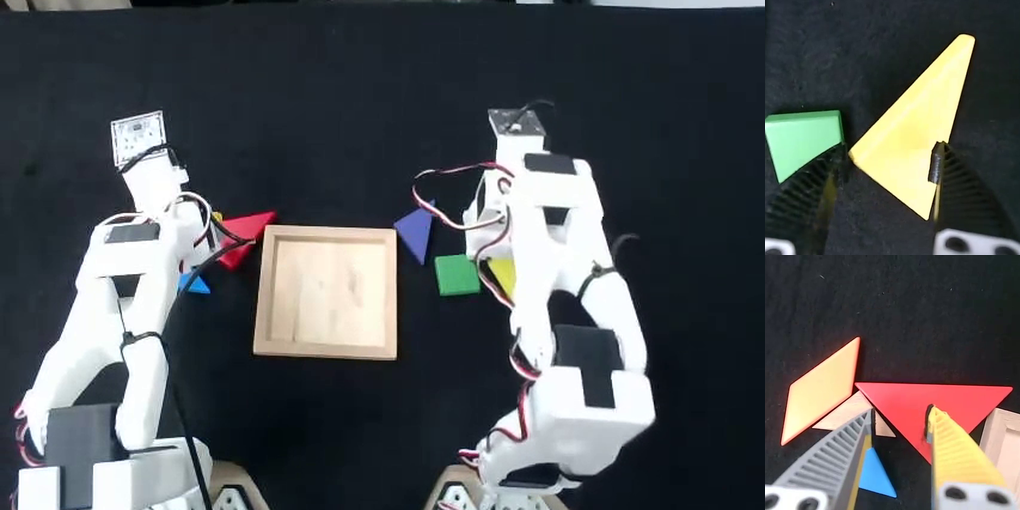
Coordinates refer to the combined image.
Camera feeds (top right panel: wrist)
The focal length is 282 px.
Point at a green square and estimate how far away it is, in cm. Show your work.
Position in the image: (801, 139)
Endpoints: (769, 150), (841, 130)
Size in the image = √((841 - 769)² + (150 - 130)²) = 75 px
Real size ≈ 3.5 cm
Distance from the camera = focal length · real size / size in the image = 282 · 3.5 / 75 = 13.2 cm
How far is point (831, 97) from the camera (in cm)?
12.7
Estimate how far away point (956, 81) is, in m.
0.12
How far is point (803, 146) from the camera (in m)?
0.13
